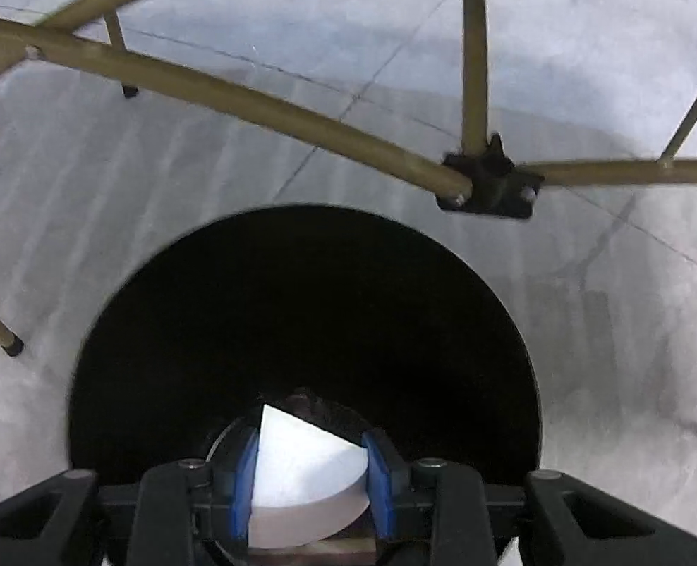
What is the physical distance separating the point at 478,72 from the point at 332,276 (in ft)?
0.47

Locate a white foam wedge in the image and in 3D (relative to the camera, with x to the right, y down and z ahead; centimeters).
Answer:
(307, 487), at (-1.0, 5.1, 12.4)

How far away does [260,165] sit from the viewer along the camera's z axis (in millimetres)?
637

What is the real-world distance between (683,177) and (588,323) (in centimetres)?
37.7

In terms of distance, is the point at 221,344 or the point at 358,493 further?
the point at 221,344

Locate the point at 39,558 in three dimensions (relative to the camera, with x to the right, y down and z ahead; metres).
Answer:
(-0.043, 0.038, 0.057)

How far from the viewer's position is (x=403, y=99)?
726 millimetres

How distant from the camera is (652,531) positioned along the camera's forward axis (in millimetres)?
69

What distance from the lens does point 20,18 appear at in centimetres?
83.1

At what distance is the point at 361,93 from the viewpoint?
72.4cm

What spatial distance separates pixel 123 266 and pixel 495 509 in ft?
1.77

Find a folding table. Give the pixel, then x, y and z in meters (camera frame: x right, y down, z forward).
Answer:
[246,103], at (-0.040, -0.072, 0.198)

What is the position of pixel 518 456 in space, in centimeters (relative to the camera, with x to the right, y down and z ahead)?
(7.9, 7.8, 22.3)

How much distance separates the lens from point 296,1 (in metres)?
0.86

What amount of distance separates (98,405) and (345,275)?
0.15 metres

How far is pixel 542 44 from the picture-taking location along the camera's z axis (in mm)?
859

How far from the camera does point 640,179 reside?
0.732 feet

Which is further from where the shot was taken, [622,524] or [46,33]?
[46,33]

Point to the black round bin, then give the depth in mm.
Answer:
(303,307), 335 mm

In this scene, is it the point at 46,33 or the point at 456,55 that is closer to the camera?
the point at 46,33
